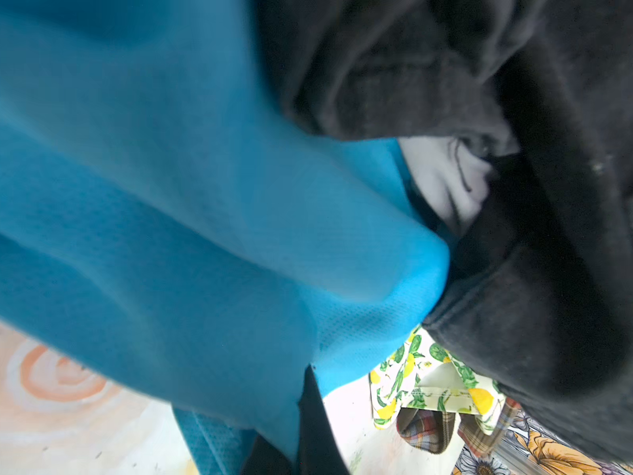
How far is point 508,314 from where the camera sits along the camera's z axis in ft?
0.315

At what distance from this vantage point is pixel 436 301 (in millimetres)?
111

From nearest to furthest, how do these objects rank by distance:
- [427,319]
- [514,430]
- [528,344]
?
[528,344] < [427,319] < [514,430]

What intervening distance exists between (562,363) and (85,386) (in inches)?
6.04

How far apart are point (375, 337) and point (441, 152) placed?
0.065 metres

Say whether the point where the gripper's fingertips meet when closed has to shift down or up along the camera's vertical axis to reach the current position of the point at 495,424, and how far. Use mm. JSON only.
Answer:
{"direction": "down", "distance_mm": 107}

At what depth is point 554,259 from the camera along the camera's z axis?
95 mm

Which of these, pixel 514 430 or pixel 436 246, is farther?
pixel 514 430

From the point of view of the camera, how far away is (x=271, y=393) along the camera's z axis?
0.235 ft

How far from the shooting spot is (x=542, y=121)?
8.7 cm

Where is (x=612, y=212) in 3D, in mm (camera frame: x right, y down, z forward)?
(79, -6, 78)

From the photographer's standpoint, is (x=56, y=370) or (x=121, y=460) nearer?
(x=56, y=370)

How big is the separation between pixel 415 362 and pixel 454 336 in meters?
0.188

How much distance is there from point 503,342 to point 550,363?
0.039ft

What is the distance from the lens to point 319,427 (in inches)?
2.62

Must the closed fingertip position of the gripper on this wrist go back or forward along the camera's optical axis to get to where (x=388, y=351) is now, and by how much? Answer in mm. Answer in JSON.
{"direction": "forward", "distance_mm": 18}

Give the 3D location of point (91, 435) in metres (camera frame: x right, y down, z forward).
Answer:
(-0.081, 0.067, 0.092)

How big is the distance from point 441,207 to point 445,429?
10.95 inches

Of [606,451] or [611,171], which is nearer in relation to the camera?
[611,171]

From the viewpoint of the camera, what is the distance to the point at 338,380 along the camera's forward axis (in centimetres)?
11.2

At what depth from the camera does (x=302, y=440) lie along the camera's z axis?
63mm

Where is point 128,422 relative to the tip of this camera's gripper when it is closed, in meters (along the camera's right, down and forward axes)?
(-0.065, 0.019, 0.005)

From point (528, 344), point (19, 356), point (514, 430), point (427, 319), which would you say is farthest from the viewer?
point (514, 430)

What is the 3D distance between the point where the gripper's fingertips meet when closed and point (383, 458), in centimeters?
32.0

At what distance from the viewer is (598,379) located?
3.28 inches

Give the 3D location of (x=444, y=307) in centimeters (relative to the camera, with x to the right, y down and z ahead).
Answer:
(5.0, 2.6, 11.1)

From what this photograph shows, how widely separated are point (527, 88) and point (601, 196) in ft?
0.119
